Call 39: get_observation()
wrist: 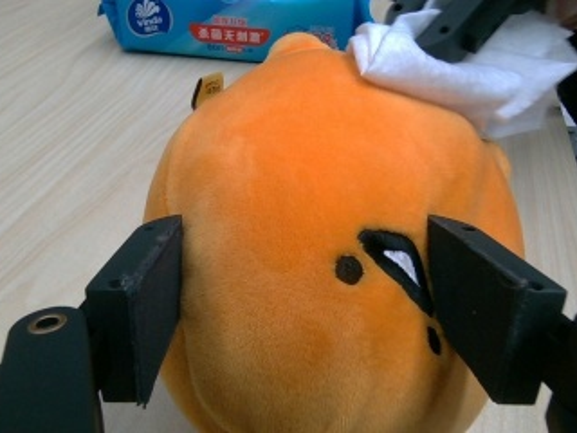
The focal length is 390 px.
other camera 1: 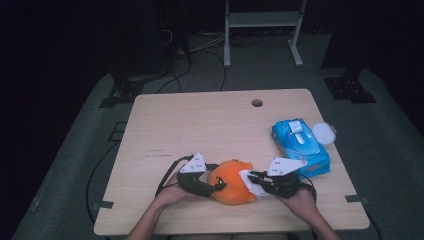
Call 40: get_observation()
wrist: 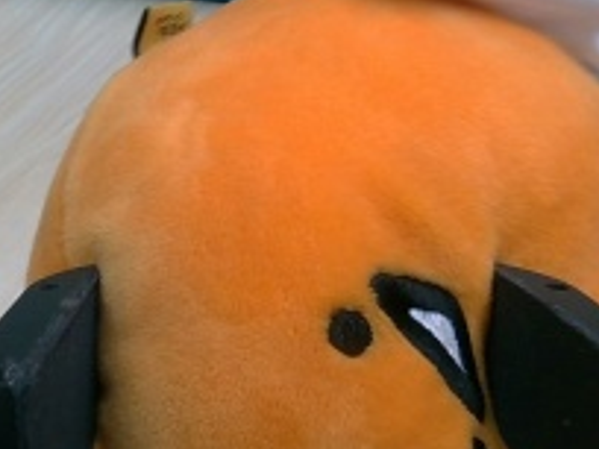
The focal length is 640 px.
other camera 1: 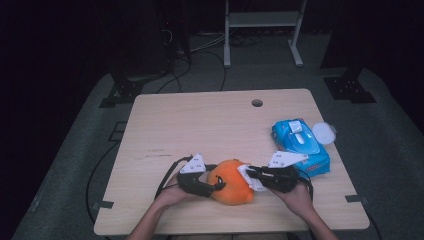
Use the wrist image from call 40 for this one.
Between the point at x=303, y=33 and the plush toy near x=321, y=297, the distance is 0.04 meters.
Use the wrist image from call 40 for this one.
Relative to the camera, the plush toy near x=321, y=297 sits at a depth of 0.08 meters.
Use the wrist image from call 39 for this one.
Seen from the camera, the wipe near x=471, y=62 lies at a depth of 0.14 meters.
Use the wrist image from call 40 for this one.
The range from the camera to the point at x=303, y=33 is 0.10 meters.
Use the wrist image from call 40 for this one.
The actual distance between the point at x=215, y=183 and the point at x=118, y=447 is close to 0.04 meters.
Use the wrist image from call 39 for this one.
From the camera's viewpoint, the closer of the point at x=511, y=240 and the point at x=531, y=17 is the point at x=511, y=240.
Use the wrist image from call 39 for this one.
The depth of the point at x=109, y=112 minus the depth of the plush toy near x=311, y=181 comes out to 0.18 meters.
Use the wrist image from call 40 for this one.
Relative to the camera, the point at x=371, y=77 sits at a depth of 0.09 meters.
